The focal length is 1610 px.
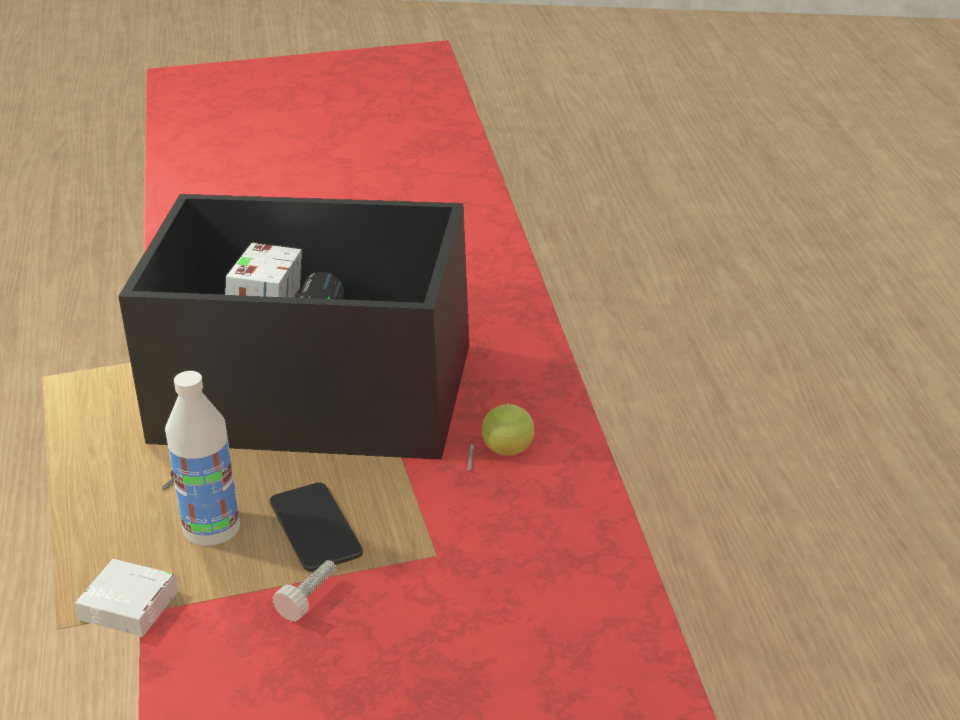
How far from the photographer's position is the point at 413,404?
1946 millimetres

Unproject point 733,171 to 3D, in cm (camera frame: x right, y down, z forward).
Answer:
(69.0, -51.3, 436.9)

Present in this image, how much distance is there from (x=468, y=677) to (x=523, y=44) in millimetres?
3721

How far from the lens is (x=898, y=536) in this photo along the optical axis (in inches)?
121.61

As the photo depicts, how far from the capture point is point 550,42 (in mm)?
5150

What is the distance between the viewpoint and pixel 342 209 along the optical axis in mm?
2093

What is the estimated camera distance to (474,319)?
7.404 ft

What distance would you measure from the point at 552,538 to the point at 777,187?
102.94 inches

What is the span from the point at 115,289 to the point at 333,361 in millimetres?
2158

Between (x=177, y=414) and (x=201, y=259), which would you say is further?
(x=201, y=259)

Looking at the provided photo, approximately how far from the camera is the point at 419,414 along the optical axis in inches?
76.89

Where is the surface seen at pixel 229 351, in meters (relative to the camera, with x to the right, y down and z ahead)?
(-0.302, -0.010, 1.937)

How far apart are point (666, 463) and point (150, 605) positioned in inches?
67.94

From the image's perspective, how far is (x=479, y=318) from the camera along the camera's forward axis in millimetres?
2258

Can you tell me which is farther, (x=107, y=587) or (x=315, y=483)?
(x=315, y=483)

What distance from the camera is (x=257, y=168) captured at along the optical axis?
266.7 centimetres

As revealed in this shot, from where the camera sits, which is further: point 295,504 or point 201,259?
point 201,259
